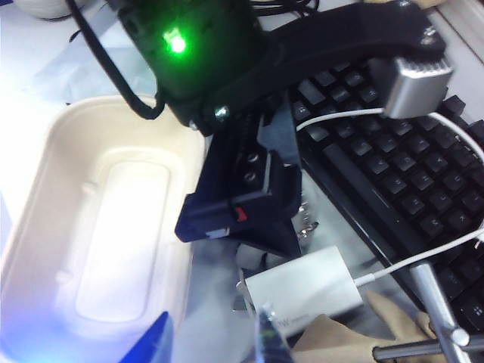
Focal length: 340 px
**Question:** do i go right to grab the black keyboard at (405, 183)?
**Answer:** yes

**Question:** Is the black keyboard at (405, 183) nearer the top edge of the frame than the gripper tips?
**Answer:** Yes.

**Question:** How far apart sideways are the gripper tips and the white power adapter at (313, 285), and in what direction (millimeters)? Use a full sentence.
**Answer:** The sideways correction needed to align the end effector with the white power adapter at (313, 285) is 51 millimeters to the right.

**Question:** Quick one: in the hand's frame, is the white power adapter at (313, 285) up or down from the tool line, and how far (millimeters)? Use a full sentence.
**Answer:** The up/down offset of the white power adapter at (313, 285) from the tool axis, in the end effector's frame, is 94 millimeters down.

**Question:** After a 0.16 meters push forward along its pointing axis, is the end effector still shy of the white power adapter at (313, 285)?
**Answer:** no

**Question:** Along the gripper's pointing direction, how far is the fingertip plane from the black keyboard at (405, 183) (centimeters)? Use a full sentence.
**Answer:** Looking down the gripper's axis, the fingertips are behind the black keyboard at (405, 183) by 16.4 centimeters.

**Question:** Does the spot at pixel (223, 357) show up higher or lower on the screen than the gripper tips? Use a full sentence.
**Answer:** In the photo, the spot at pixel (223, 357) appears lower than the gripper tips.

